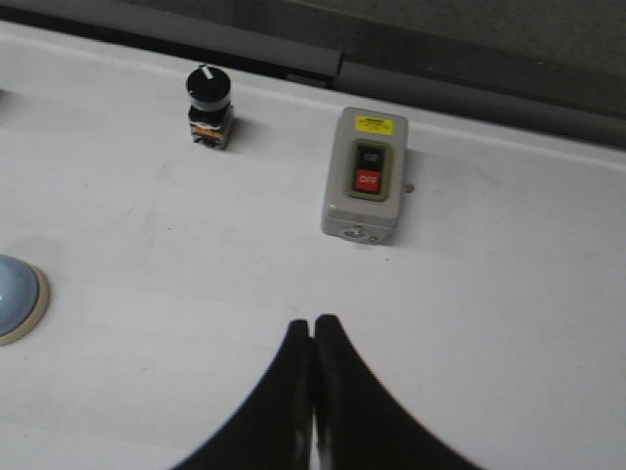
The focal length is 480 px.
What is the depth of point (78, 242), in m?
0.378
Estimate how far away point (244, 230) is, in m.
0.399
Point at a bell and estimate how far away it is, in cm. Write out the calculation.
Position in the image: (18, 298)
Endpoints: (25, 262), (25, 336)
Size in pixels = 336 - 262 = 74 px
Actual size ~ 5.1 cm
Depth = focal length * actual size / size in pixels = 480 * 5.1 / 74 = 33.1 cm
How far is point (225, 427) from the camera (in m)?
0.071
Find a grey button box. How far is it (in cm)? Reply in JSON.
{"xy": [365, 174], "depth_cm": 37.4}
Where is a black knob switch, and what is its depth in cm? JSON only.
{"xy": [208, 106], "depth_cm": 37.5}
